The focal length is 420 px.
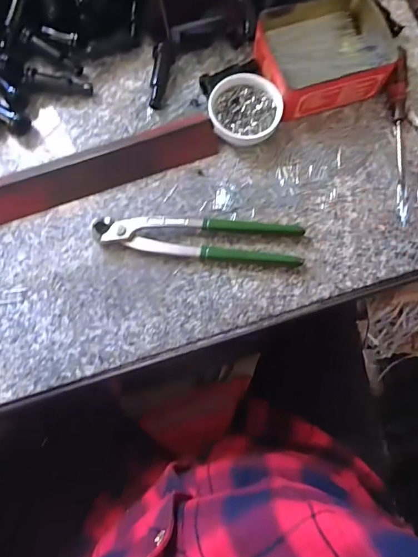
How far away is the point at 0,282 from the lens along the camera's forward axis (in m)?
0.402

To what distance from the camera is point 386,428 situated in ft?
3.426

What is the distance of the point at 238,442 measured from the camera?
0.509 m

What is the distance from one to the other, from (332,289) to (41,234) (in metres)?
0.291

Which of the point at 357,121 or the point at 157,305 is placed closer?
the point at 157,305

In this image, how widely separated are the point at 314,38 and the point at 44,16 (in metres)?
0.317

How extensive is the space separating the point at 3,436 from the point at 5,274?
2.863 feet

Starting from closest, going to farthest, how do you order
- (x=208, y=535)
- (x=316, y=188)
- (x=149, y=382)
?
(x=208, y=535)
(x=316, y=188)
(x=149, y=382)

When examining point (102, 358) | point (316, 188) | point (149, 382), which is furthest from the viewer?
point (149, 382)

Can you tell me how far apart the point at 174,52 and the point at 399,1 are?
10.83 inches

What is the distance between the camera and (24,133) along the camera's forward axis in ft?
1.438

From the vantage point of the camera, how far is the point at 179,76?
18.24 inches

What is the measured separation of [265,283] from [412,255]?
150 mm

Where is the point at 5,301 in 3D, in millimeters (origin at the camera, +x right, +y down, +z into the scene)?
(-192, 22, 397)

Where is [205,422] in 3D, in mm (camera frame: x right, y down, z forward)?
(-8, 304, 890)

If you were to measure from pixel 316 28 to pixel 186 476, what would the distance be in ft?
1.765

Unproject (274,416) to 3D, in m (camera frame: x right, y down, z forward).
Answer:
(0.093, 0.194, 0.594)

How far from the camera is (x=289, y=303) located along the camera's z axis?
1.317 feet

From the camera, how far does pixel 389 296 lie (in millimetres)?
894

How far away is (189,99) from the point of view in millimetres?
455

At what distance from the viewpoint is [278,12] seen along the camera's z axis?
1.413ft

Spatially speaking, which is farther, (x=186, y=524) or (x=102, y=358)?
(x=102, y=358)

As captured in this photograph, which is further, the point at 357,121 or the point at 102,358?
the point at 357,121
